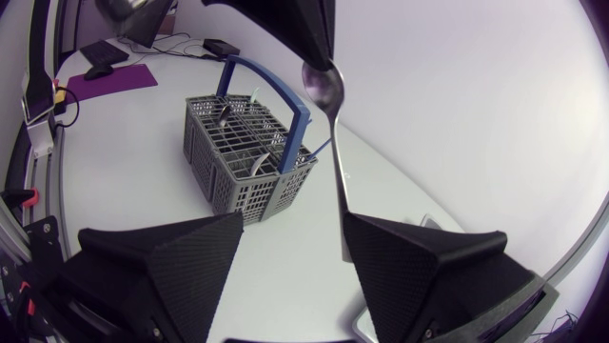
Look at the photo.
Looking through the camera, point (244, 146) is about 30.3 centimeters away.
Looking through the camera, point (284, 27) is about 8.6 centimeters away.
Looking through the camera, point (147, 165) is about 34.3 centimeters away.
